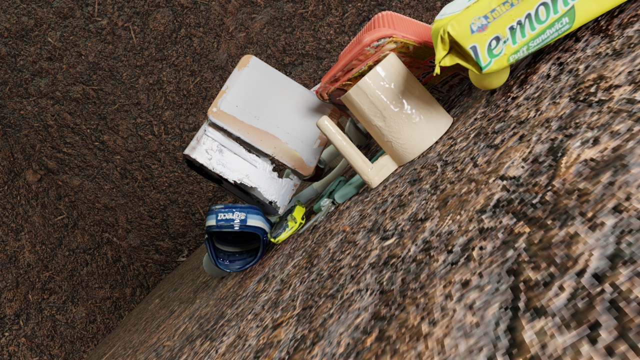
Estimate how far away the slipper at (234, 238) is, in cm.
74.2
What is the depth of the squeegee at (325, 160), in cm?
81.8
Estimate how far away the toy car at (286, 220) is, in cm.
68.7
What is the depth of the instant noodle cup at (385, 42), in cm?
62.8
